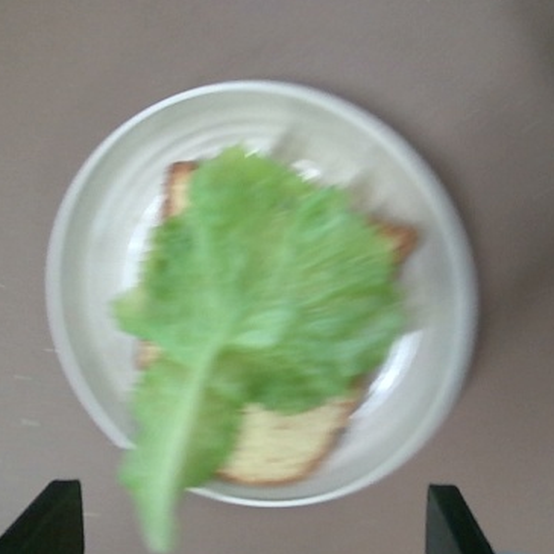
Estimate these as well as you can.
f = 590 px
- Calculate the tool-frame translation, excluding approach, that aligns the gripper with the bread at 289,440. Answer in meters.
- Go 0.007 meters to the right and 0.026 meters down.
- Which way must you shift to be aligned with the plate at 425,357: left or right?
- I'd say right.
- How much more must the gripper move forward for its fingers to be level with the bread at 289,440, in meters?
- I'd say 0.107 meters.
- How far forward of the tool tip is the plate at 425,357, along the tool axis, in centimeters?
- Approx. 10.6 centimeters.
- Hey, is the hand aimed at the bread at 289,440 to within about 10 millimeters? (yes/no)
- No
